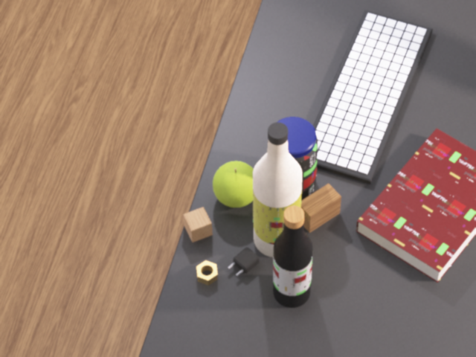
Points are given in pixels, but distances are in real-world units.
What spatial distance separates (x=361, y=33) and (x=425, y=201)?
38.4 centimetres

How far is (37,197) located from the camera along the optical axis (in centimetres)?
313.2

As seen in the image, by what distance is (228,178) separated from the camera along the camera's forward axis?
227.4 centimetres

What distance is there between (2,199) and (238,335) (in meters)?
1.099

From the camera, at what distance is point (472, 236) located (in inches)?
89.71

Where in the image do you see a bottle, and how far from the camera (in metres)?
[274, 189], 2.110 metres

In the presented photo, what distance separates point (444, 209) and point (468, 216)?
0.041 metres

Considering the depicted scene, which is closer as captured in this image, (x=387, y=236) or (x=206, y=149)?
(x=387, y=236)

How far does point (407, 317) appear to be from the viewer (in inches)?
86.70

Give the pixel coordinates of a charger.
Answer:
(245, 260)

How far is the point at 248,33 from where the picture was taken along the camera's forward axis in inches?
133.57

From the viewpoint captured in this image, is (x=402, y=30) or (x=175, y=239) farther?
(x=175, y=239)

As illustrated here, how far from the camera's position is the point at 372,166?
2.351 m

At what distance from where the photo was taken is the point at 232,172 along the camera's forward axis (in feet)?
7.475

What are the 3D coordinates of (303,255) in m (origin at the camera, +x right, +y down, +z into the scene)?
(0.100, 0.117, 2.098)

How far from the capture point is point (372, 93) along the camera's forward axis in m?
2.434

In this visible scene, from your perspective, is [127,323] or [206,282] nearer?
[206,282]

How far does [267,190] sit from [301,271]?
5.39 inches

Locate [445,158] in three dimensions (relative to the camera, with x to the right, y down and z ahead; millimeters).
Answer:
(350, -34, 2334)
